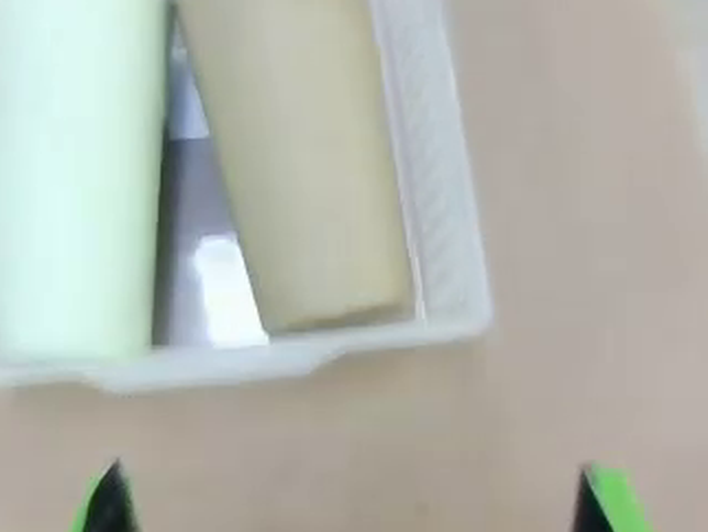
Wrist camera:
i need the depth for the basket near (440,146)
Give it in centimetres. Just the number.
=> 32.7
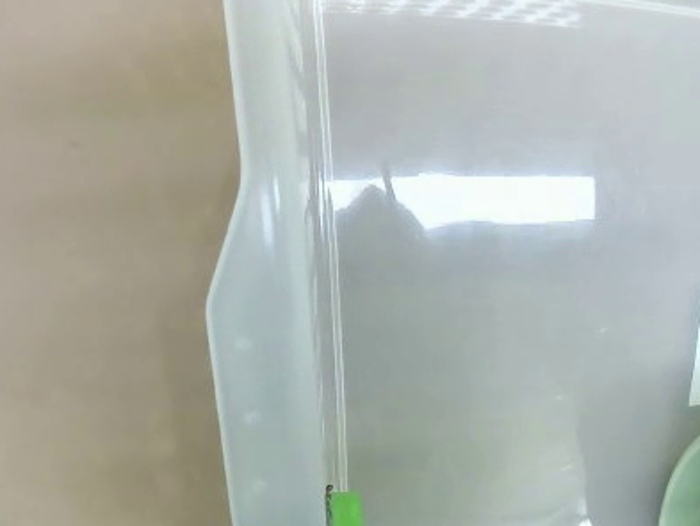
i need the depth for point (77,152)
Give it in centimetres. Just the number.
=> 15.8
